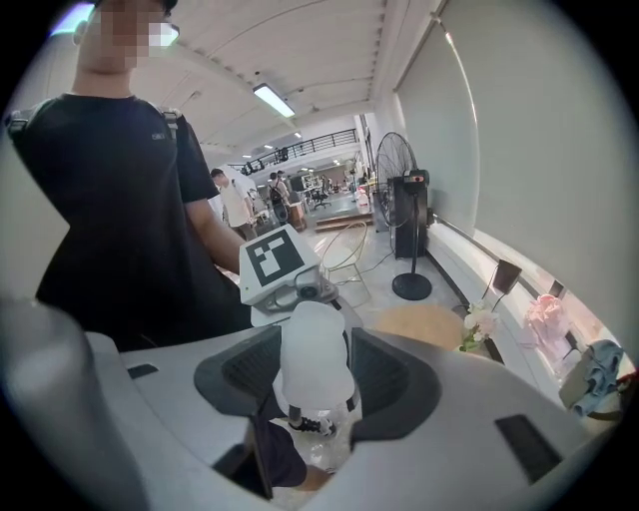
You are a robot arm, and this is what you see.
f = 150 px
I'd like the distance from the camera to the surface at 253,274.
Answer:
0.15 m.
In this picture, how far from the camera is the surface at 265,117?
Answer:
2.45 m.
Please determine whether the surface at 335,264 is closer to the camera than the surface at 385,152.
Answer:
Yes.
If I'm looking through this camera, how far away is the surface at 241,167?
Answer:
5.15 m.
